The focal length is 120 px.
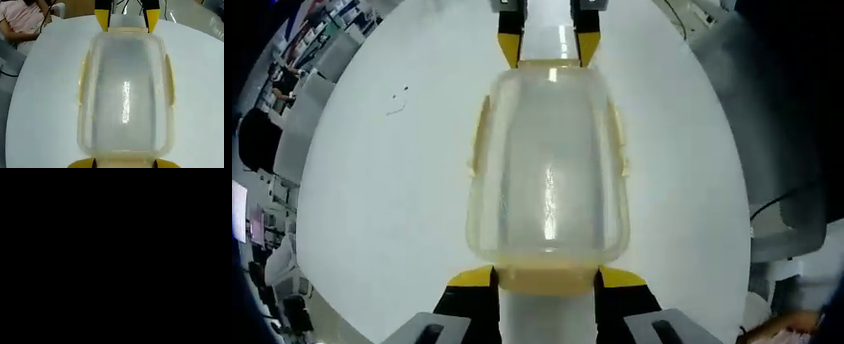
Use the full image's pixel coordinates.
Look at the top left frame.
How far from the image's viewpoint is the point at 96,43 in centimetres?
28.2

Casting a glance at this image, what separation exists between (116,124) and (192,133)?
0.157 metres

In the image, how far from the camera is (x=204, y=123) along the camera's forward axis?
187 millimetres

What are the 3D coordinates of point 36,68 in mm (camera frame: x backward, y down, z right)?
(-268, -50, -203)

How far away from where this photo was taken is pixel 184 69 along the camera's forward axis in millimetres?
251

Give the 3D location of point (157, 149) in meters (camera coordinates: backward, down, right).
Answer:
(-0.172, 0.115, 0.080)

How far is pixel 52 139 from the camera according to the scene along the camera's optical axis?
0.186 metres

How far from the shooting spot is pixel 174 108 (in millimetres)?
206

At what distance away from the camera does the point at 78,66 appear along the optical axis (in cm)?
25.8

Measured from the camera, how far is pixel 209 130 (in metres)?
0.178

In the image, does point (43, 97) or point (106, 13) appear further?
point (43, 97)

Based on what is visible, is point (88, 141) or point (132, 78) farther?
point (132, 78)

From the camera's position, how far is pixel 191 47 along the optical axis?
0.957ft

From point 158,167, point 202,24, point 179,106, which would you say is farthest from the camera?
point 202,24

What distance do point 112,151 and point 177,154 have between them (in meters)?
0.124

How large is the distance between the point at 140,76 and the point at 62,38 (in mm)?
254

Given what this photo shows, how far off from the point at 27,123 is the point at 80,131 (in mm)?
136

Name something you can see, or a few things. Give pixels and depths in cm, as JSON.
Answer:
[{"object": "container", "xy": [125, 93], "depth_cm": 20.5}]
